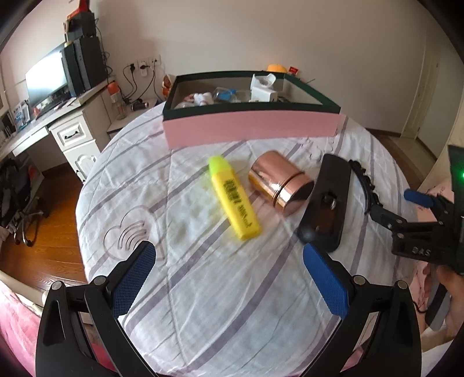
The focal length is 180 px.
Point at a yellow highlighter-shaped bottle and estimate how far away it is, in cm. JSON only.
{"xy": [235, 199], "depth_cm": 16.5}
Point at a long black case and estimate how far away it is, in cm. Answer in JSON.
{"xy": [326, 203], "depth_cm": 16.4}
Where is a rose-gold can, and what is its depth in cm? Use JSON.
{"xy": [279, 183], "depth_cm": 15.3}
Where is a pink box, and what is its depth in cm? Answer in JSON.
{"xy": [249, 126], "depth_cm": 24.0}
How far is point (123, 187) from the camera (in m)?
0.192
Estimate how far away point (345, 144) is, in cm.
25.3
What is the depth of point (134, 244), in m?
0.145
